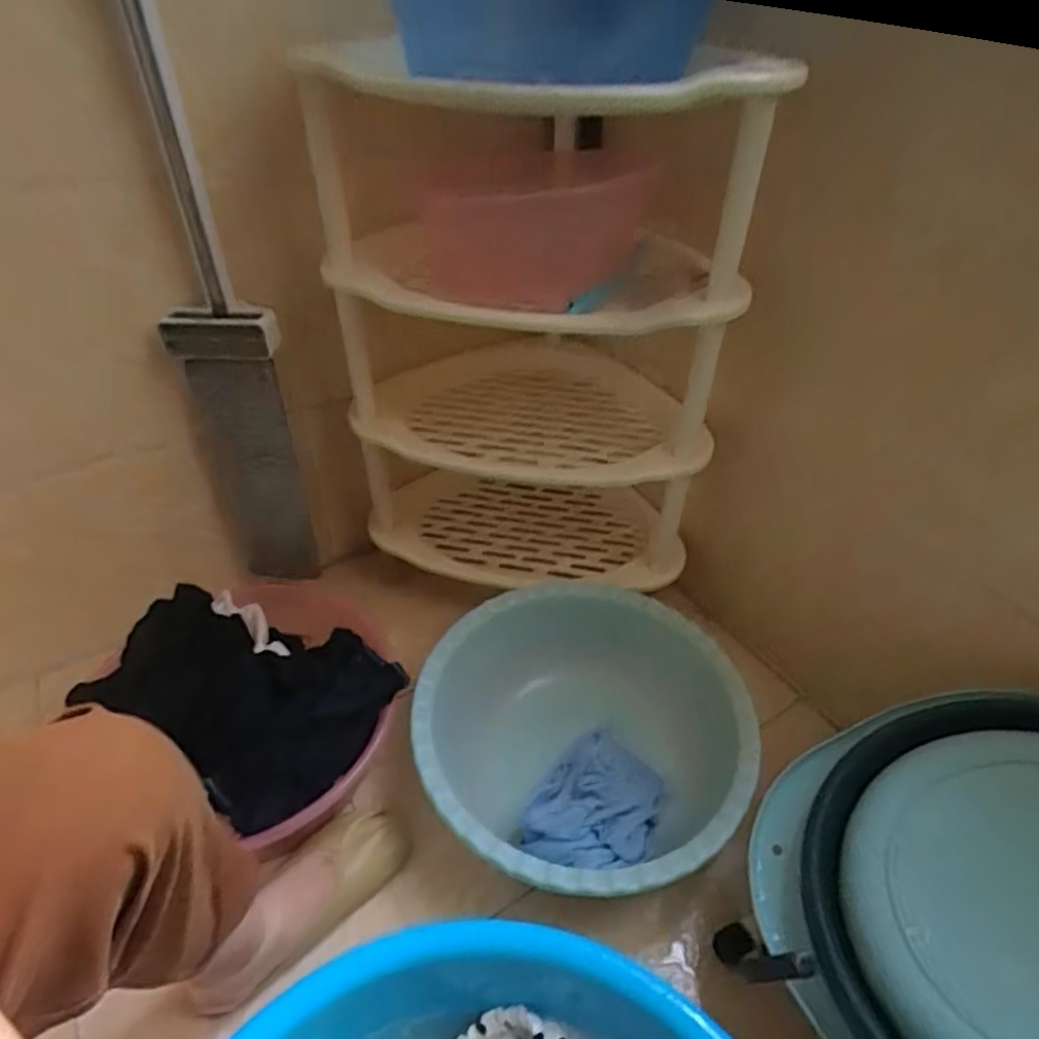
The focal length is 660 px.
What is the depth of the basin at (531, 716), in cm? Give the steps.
Edges: (411, 740), (761, 740)
True span: about 41.4 cm
Span in the image = 761 - 411 = 350 px
Distance from the camera = focal length * true span / span in the image = 660 * 41.4 / 350 = 78.1 cm
